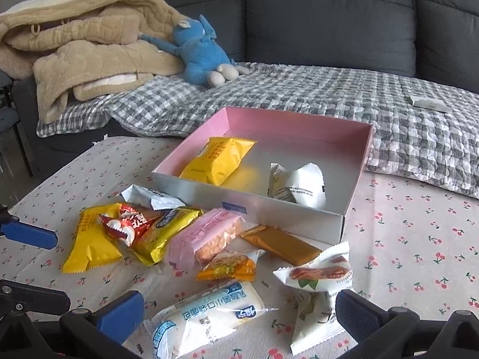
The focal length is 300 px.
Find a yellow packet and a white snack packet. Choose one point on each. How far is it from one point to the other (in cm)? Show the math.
Yellow packet: pixel (221, 157), depth ≈ 38.4 cm
White snack packet: pixel (141, 196), depth ≈ 35.5 cm
Gap across the image ≈ 11.2 cm
Depth gap = 38.4 − 35.5 = 2.9 cm
Total distance = √(gap across the image² + depth gap²) = √(11.2² + 2.9²) = 11.6 cm
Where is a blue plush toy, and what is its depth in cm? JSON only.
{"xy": [210, 65], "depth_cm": 77.8}
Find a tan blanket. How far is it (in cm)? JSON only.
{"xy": [77, 40], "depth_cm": 75.4}
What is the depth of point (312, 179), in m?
0.310
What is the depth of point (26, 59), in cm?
76.3
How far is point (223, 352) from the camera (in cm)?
22.5
